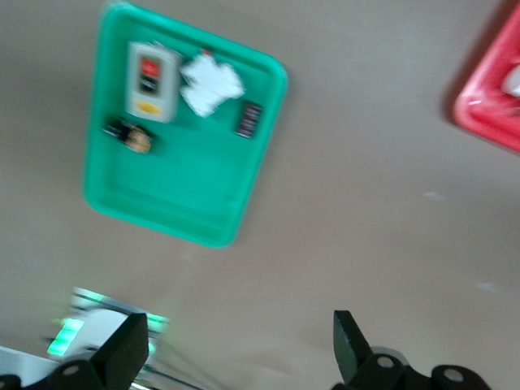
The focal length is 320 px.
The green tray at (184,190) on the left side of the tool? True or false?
true

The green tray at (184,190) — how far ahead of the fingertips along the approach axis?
15.4 in more.

